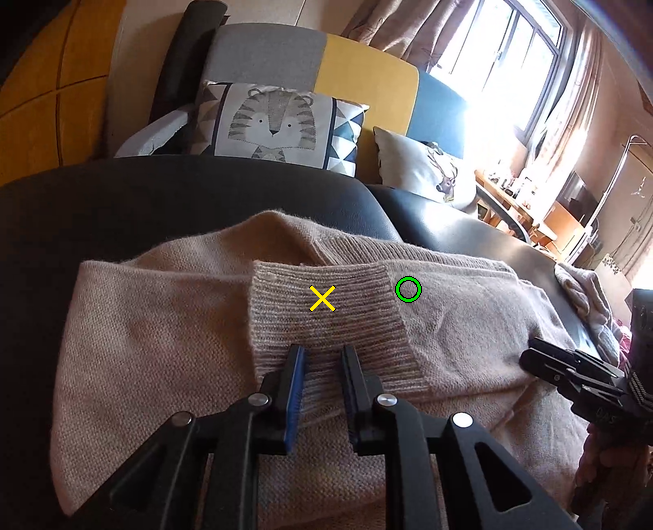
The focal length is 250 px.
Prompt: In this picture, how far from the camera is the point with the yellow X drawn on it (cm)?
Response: Approx. 13.4 centimetres

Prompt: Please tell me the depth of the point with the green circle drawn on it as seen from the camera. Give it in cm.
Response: Approx. 15.1 centimetres

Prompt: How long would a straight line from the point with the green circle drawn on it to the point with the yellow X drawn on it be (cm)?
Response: Approx. 5.6 centimetres

